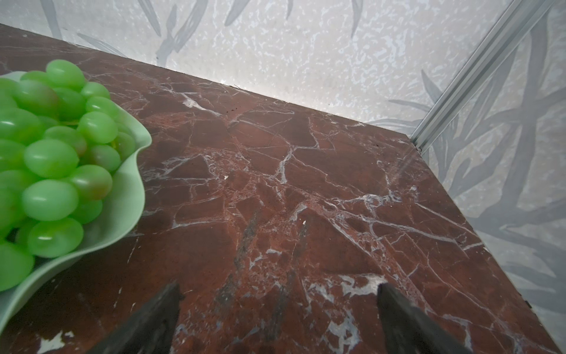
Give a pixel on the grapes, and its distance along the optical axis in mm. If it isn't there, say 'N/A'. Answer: column 52, row 159, 97 millimeters
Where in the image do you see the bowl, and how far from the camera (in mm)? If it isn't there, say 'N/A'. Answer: column 128, row 196, 125 millimeters
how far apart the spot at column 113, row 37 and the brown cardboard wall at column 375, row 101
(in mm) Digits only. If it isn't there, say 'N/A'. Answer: N/A
